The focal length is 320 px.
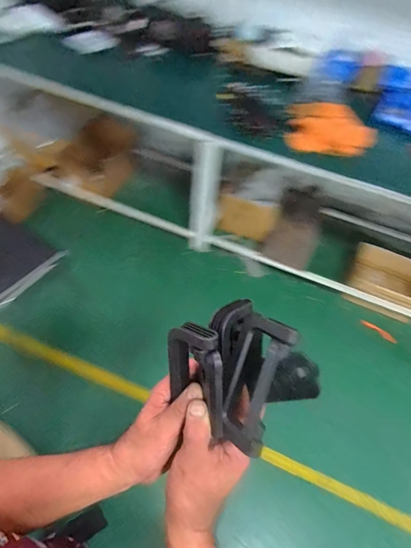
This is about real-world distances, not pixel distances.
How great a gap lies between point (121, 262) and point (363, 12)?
1.704 m

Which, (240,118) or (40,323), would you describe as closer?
(240,118)

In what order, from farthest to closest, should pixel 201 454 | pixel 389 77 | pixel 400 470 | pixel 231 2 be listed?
1. pixel 400 470
2. pixel 231 2
3. pixel 389 77
4. pixel 201 454

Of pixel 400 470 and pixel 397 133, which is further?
pixel 400 470

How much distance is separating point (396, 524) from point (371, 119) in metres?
1.681

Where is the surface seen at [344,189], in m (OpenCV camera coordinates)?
(0.729, -0.444, 1.701)

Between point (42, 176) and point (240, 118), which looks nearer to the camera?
point (240, 118)

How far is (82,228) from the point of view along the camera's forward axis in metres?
1.892

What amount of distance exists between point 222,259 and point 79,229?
86.0 cm

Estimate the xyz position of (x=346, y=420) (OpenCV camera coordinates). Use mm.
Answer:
(812, 840, 1843)

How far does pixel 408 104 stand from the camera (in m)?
1.403

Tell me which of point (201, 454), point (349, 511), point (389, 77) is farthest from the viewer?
point (389, 77)

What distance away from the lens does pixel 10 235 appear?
1.527 metres

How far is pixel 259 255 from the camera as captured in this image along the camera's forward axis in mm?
1862

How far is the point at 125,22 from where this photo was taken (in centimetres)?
153.4

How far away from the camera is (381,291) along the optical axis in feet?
5.857

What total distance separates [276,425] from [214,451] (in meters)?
1.745

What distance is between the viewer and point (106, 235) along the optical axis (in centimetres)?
191.2

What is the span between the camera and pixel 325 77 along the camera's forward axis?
1.456 m

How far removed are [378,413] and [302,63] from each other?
6.141 ft

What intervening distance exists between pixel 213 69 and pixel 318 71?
0.513m

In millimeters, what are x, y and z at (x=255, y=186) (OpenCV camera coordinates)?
(268, -470, 1742)

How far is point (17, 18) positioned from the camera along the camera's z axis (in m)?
1.371
